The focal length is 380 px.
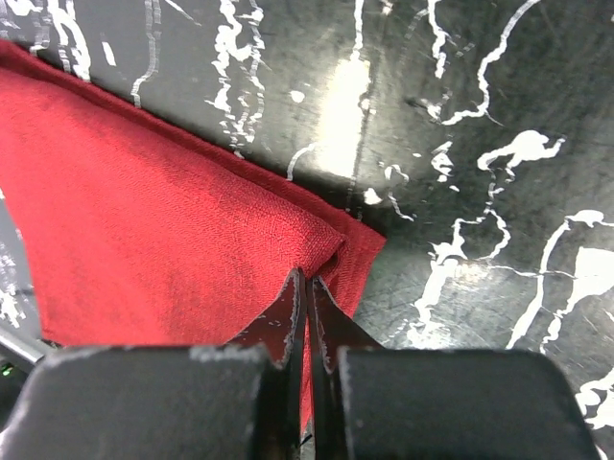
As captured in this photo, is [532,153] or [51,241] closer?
[532,153]

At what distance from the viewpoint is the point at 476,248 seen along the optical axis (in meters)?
0.139

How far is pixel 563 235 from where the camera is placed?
0.124 metres

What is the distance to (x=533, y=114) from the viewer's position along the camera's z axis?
11.4 centimetres

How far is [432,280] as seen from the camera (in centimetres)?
15.3

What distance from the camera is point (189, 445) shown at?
0.029 metres

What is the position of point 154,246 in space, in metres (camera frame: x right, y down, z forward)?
(-0.083, 0.007, 0.199)

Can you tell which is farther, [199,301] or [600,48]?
[199,301]

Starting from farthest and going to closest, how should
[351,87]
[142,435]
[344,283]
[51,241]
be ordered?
[51,241]
[344,283]
[351,87]
[142,435]

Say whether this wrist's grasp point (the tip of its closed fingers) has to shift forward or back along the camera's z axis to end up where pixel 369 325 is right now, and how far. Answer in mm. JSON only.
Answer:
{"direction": "forward", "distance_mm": 28}

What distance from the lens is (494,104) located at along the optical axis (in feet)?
0.384

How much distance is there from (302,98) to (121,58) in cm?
9.7

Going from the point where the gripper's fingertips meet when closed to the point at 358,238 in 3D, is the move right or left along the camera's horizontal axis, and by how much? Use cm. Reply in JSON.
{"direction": "right", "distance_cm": 2.1}

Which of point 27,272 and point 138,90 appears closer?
point 138,90

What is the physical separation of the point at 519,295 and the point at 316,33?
0.398 feet

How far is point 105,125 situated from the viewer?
18.1cm

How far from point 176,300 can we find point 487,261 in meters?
0.163

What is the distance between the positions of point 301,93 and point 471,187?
7.2 cm

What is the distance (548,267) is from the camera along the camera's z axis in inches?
5.14

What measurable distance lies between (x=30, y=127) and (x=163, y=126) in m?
0.083

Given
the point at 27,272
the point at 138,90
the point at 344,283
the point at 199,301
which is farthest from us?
the point at 27,272

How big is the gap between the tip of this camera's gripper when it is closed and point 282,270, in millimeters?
15

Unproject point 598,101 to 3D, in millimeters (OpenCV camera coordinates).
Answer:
(81, -38, 105)

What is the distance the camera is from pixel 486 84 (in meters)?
0.116

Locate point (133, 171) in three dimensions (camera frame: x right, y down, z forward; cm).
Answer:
(-8.4, -3.0, 17.7)

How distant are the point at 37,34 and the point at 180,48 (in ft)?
0.318

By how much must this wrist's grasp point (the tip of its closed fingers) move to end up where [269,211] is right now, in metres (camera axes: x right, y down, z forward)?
(-0.015, -0.029, 0.003)
